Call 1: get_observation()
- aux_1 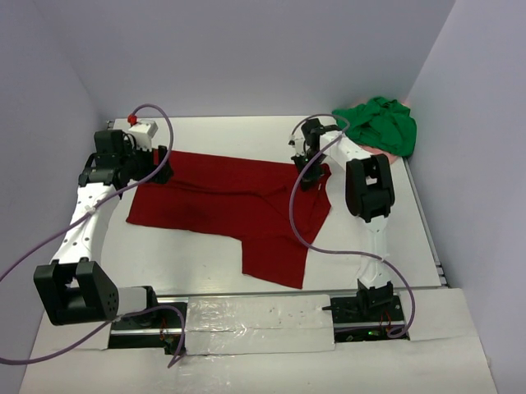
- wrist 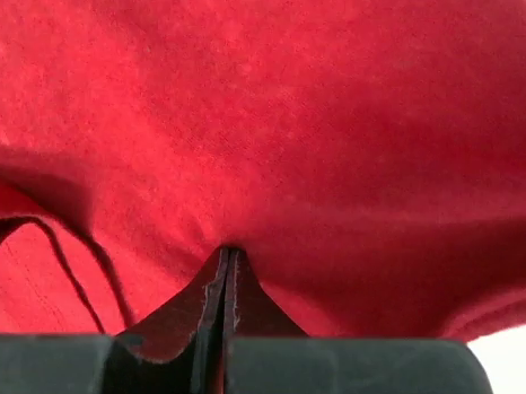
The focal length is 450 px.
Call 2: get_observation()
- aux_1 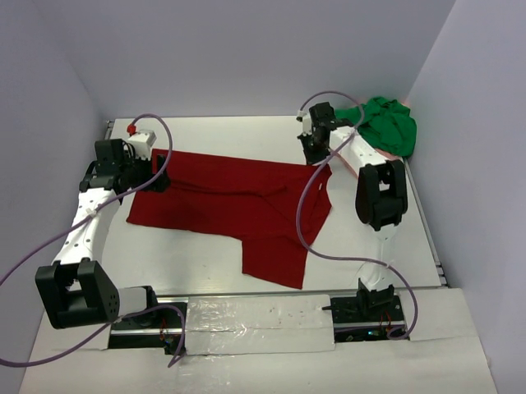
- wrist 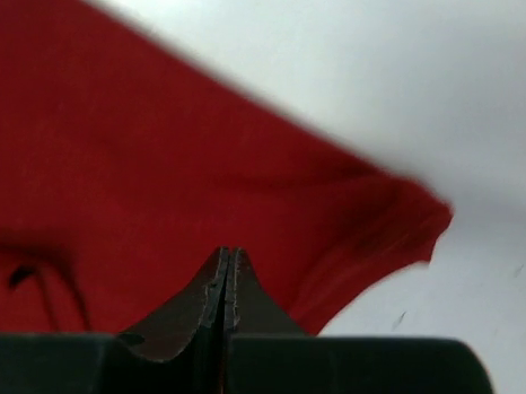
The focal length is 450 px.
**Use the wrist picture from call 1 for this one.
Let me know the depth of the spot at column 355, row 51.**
Measured from the camera, the spot at column 355, row 51 is 9.7 cm away.

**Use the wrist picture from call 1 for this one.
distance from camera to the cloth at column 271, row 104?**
Along the camera's viewing axis, the cloth at column 271, row 104 is 10.8 cm out.

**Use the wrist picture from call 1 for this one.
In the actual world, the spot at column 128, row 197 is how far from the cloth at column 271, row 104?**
The estimated distance from the cloth at column 271, row 104 to the spot at column 128, row 197 is 5.9 cm.

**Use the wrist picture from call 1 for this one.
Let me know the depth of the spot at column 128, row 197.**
The picture puts the spot at column 128, row 197 at a depth of 13.9 cm.

